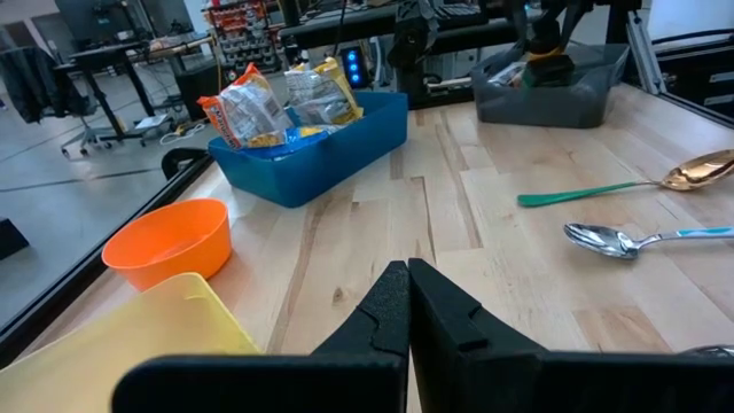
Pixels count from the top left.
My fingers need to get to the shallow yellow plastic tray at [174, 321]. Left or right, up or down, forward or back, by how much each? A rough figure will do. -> Left by 148mm, down by 107mm and forward by 121mm
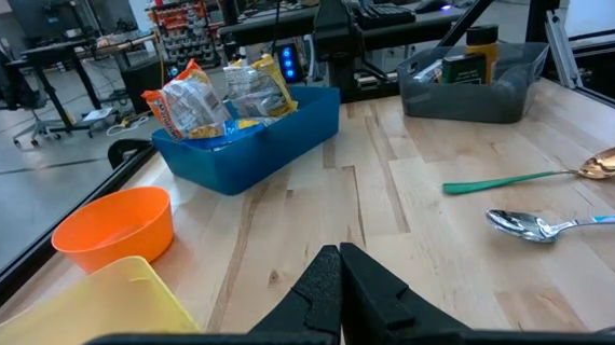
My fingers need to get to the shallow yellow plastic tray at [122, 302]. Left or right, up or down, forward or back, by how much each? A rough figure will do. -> Left by 147mm, down by 108mm and forward by 122mm
